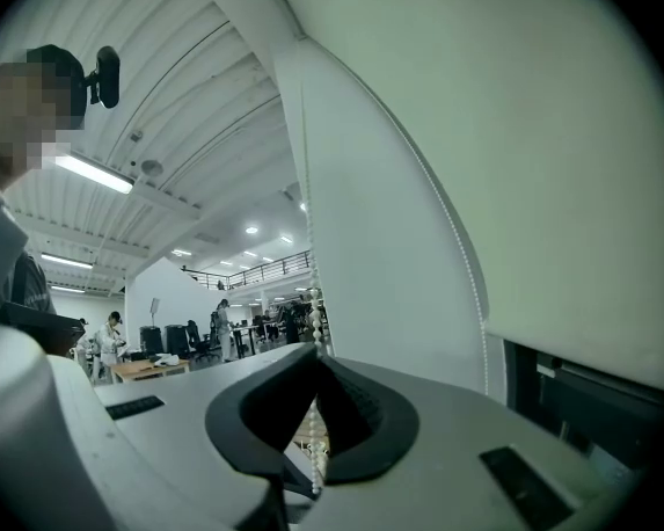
The depth at pixel (326,218) is 276 millimeters.
Of pixel (348,119) and pixel (230,199), the one farther from the camera is pixel (230,199).
Between pixel (326,218) and pixel (225,176), the distance is 1945 millimeters.
Between pixel (316,133) and pixel (394,268), the one that lies farther from the camera is pixel (316,133).
Measured from the camera, pixel (225,176) is 1579 millimeters away.
